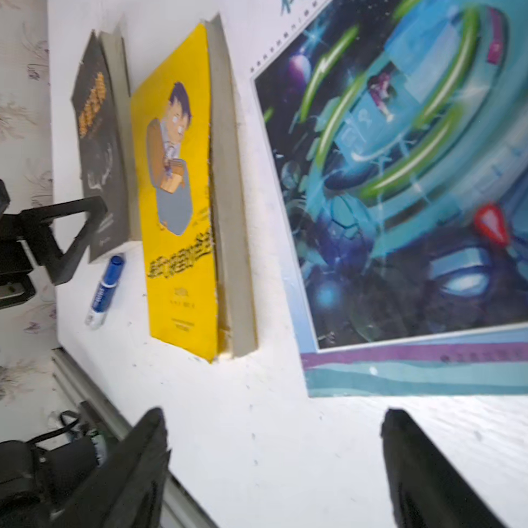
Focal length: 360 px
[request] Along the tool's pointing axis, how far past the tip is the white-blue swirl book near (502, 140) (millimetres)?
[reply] Roughly 64mm
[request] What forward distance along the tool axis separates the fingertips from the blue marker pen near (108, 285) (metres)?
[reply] Roughly 0.283m
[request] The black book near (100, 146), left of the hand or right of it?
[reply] Left
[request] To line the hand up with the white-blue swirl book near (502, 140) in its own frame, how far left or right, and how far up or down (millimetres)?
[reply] Right by 83mm, then up by 53mm
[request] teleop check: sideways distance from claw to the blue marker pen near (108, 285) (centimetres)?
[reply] Left by 18.3cm
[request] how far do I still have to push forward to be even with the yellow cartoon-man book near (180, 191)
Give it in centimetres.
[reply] Roughly 19.5cm
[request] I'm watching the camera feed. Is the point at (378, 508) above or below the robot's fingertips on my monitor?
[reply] Below
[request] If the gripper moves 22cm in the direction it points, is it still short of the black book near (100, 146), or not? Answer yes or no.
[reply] Yes
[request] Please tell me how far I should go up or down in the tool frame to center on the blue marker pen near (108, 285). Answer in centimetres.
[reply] Down by 16.4cm
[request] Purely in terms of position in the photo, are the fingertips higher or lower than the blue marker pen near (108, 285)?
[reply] Lower
